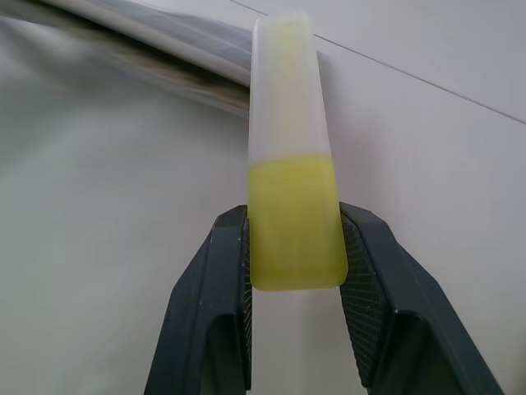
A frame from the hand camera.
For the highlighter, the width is 1 inch.
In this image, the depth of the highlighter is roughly 4 inches.
